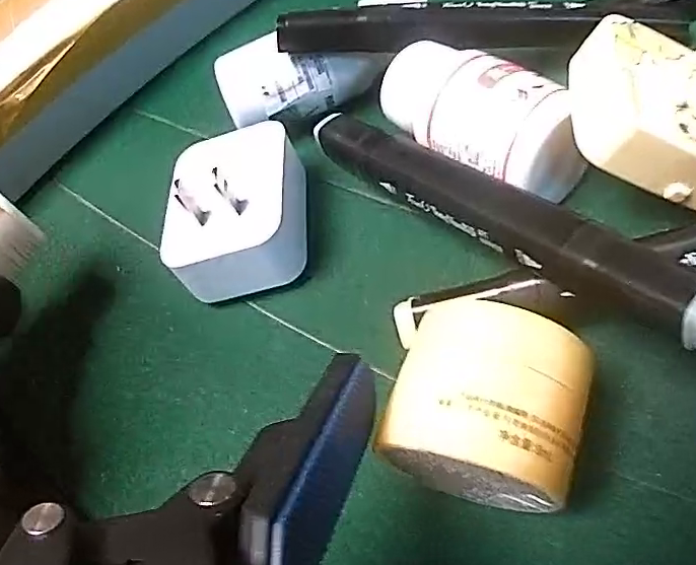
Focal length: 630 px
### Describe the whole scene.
Several small items lie on a green surface marked with thin pale lines, including a white plug adapter, black markers, white bottles and a yellow container. A dark gripper with a blue-faced finger reaches in from the lower left. Part of a box-like edge shows in the upper left corner.

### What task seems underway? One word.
Grasping

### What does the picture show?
A gripper near a cluttered group of markers, bottles, a plug adapter and a yellow container on a green surface.

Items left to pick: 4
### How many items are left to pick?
There are 4 items left to pick.

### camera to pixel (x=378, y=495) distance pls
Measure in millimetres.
139

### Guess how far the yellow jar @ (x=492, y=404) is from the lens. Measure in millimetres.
102

